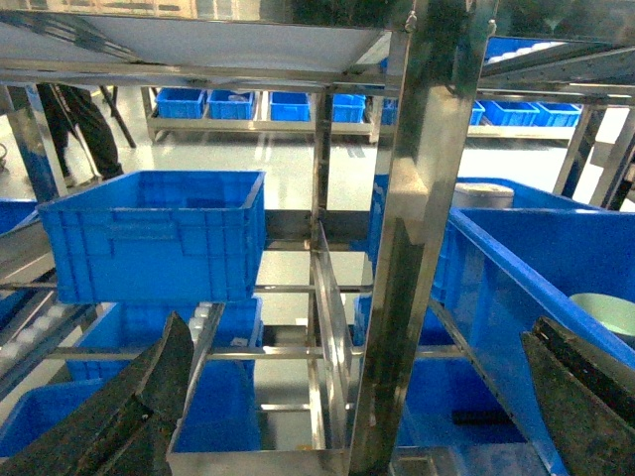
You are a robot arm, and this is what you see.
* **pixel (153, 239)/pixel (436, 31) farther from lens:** Pixel (153, 239)
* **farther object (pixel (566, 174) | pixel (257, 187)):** Pixel (566, 174)
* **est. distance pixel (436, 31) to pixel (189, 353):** 169 mm
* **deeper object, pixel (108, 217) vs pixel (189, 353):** Pixel (108, 217)
